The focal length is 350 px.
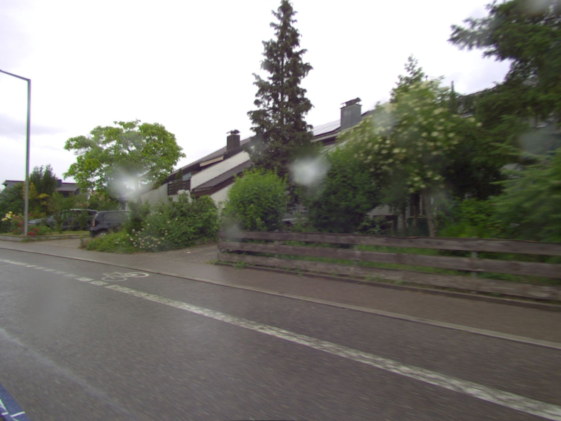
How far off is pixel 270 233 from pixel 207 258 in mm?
2932

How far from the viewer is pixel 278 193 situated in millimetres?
9329

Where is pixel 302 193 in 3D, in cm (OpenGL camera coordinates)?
(54, 41, -885)

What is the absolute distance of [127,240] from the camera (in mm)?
13010

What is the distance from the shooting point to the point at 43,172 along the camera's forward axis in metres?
25.4

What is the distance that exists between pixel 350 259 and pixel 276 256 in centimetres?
197

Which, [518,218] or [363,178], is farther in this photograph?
[363,178]

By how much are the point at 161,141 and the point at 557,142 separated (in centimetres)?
1982

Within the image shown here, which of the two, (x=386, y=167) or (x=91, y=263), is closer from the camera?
(x=386, y=167)

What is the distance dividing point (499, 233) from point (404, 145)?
2.53 meters

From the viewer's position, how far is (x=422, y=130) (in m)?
7.88

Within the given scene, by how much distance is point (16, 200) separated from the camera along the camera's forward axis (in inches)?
1008

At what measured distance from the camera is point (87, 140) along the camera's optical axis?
69.4 feet

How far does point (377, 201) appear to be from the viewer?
8555mm

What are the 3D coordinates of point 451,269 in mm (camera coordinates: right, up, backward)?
(3003, -1013, -6294)

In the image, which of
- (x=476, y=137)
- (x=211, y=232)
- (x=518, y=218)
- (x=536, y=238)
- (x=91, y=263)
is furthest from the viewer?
(x=211, y=232)

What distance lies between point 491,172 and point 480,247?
5.97m

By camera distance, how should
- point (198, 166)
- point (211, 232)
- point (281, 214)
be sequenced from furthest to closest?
point (198, 166) > point (211, 232) > point (281, 214)

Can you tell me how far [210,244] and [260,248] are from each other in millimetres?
5854

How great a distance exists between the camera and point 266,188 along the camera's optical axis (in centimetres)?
906

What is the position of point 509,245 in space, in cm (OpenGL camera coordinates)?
(333, -50, -524)

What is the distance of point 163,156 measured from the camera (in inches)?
846

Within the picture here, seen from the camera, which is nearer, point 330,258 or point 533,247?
point 533,247
